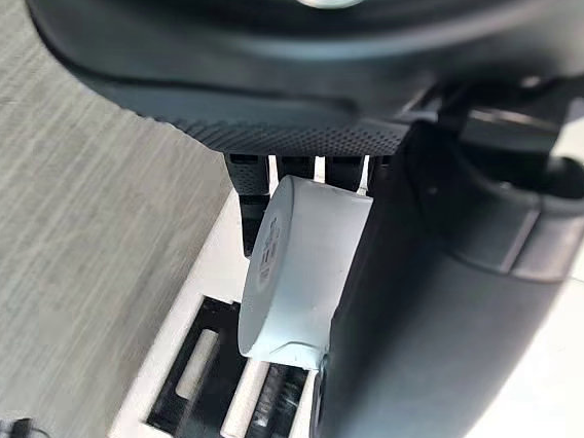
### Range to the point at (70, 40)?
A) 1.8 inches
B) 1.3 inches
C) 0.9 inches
A

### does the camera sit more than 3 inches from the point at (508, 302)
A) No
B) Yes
A

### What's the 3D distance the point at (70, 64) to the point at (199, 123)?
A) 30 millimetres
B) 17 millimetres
A

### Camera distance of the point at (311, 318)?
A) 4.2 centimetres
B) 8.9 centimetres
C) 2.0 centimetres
B

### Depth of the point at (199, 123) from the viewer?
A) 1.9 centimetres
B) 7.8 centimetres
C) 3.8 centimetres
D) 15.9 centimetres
B

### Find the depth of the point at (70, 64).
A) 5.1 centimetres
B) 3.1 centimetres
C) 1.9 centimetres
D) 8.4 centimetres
A

